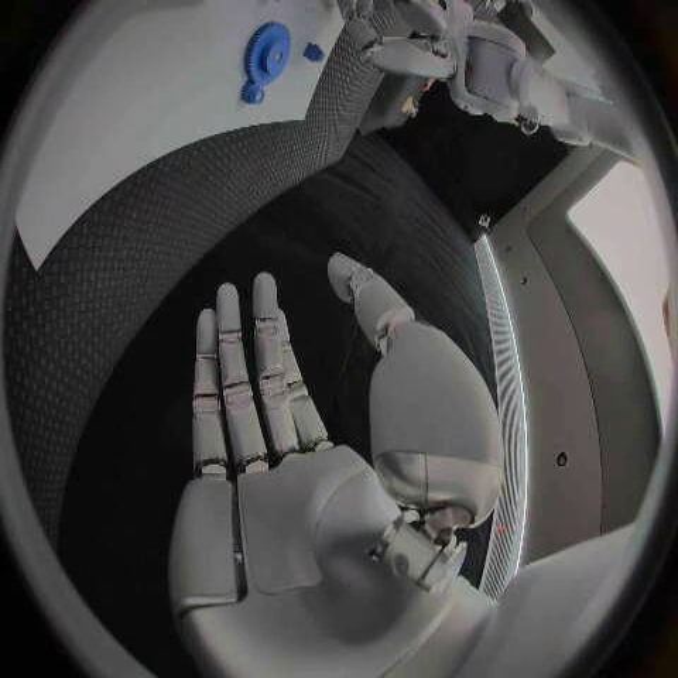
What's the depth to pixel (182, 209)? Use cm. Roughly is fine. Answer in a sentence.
Relative to the camera, pixel (182, 209) sits at a depth of 16 centimeters.

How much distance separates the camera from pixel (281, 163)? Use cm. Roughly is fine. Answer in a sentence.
From where the picture was taken, pixel (281, 163) is about 30 centimeters away.

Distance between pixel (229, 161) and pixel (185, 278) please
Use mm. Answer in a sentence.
The actual distance between pixel (229, 161) and pixel (185, 278) is close to 151 millimeters.

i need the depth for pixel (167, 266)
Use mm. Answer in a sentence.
The camera sees pixel (167, 266) at a depth of 184 millimeters.

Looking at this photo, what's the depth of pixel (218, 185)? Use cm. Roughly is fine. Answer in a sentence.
Pixel (218, 185) lies at roughly 20 centimeters from the camera.

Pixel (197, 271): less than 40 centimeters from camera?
Yes.

